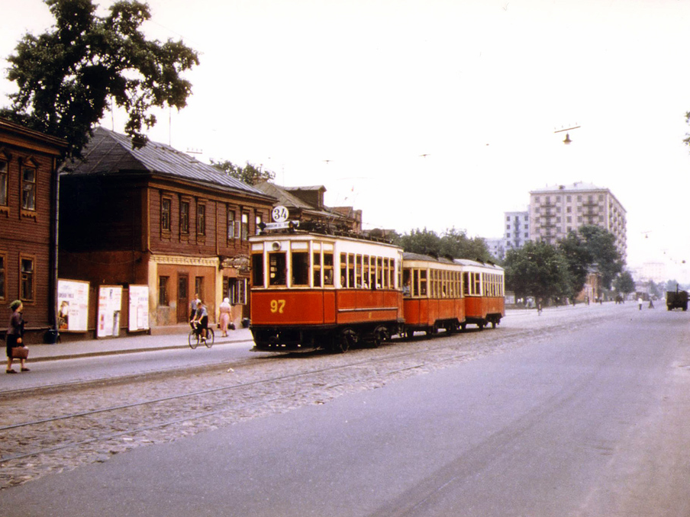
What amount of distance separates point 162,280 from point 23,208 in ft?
30.2

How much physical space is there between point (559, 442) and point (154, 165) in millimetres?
31534

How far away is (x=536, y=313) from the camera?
71740 millimetres

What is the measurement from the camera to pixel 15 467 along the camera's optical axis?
7.01 meters

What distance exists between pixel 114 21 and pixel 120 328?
1245 cm

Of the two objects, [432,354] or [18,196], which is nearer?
[432,354]

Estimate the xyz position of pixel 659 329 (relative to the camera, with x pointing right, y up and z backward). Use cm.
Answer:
(1429, -324, -3650)

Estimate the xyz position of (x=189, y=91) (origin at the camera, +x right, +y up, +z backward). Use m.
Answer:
(-6.68, 7.17, -34.43)

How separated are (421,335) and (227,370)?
678 inches

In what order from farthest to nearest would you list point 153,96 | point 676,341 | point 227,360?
1. point 153,96
2. point 676,341
3. point 227,360

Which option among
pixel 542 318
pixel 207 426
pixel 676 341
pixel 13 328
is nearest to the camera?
pixel 207 426

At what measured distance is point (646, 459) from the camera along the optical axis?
7.53 m

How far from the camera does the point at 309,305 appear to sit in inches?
793

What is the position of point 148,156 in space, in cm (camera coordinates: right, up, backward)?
(-953, 494, -3884)

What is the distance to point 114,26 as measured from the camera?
3256cm

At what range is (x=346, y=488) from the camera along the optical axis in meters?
6.21

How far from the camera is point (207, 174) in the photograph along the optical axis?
138 feet

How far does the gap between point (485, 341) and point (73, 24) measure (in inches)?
802

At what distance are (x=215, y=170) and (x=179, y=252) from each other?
834 cm

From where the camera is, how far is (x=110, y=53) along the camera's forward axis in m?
32.1

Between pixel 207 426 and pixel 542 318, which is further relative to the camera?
pixel 542 318

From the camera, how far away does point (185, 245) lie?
125ft

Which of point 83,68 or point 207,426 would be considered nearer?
point 207,426
